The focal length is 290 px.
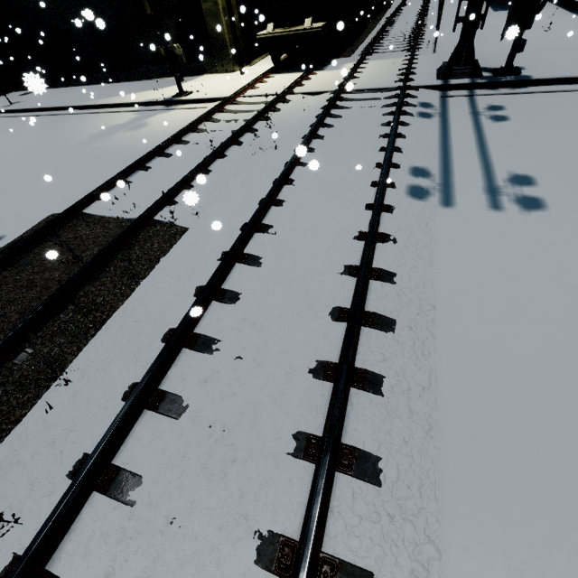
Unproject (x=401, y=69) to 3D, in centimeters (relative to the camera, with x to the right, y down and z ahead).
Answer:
(429, -837, 1104)

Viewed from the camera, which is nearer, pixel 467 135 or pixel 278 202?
pixel 278 202

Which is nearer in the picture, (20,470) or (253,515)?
(253,515)

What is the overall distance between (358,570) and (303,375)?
1.59m

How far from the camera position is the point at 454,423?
9.37 ft

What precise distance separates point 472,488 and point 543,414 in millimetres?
1054

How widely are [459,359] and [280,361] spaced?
80.3 inches

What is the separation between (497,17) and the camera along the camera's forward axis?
1836 centimetres

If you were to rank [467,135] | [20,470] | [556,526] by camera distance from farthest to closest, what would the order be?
[467,135], [20,470], [556,526]

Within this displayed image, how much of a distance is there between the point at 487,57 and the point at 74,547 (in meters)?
16.4

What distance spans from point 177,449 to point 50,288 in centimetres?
400

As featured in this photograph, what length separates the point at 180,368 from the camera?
347cm

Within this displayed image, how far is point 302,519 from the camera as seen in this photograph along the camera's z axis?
234 cm

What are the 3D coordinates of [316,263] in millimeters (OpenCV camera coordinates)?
(424, -396, 4445)

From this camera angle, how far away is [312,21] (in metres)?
11.8

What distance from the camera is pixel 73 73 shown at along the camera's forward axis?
18.0m

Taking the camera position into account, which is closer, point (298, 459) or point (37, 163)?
point (298, 459)

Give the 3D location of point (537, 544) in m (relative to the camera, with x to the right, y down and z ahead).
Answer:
(1.92, 1.96, 2.22)

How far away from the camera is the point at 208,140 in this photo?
29.1 feet

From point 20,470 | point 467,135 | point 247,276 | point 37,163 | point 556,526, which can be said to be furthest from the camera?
point 37,163

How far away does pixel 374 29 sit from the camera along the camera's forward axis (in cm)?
1941

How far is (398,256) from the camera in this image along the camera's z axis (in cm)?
436

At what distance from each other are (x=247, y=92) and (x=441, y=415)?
13013 millimetres
